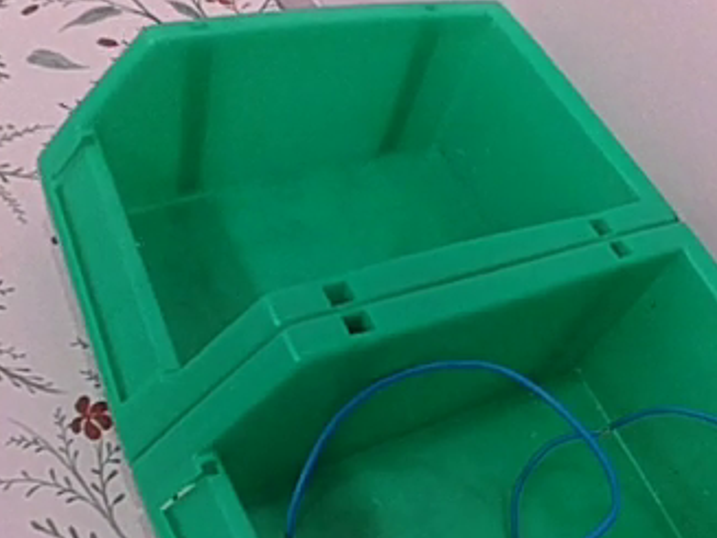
Check if the surface at <689, 95> is closer to camera than the surface at <560, 372>. Format: JSON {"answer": true}
Check which of the surface at <145, 488> and the surface at <82, 77> is farther from the camera. Format: JSON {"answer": "surface at <82, 77>"}
Find the distance between the surface at <194, 249> and the camera. In cm, please. Format: JSON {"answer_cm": 27.6}
Tell me how far into the scene the surface at <29, 82> sits, measured from the camera. In cm, please. Format: JSON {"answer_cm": 31.3}
Tell me the distance from the camera to the surface at <444, 82>. In cm, please. Format: JSON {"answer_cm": 29.9}
